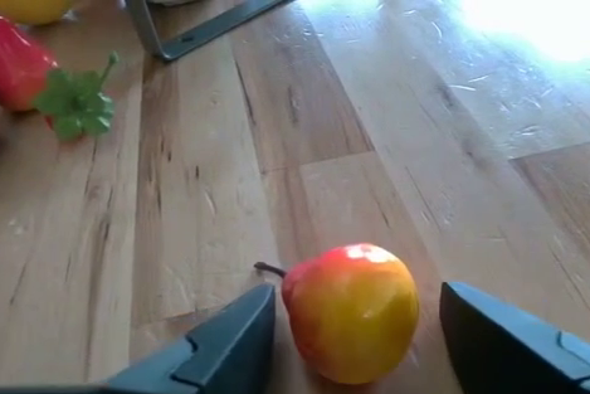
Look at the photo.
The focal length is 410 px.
Q1. Do you know how wide the small red-and-yellow apple-like fruit is?
1: 5.0cm 2: 3.1cm 3: 1.9cm
A1. 2

Q2. How far back from the lens is the small red-and-yellow apple-like fruit?
1: 4.3cm 2: 17.1cm 3: 8.6cm 4: 34.1cm
A2. 3

